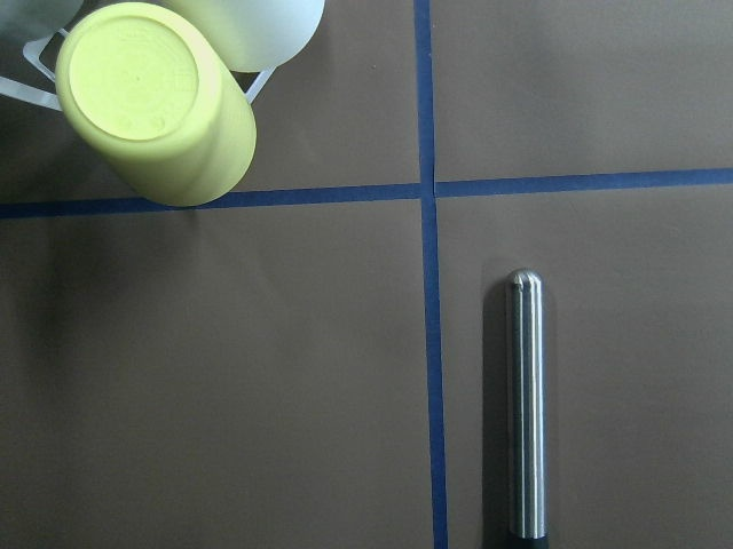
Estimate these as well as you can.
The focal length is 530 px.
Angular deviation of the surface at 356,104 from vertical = 90°
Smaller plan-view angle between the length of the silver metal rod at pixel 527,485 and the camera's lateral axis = 88°
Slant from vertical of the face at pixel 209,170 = 4°
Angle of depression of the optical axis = 84°
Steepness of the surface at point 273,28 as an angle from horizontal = 80°
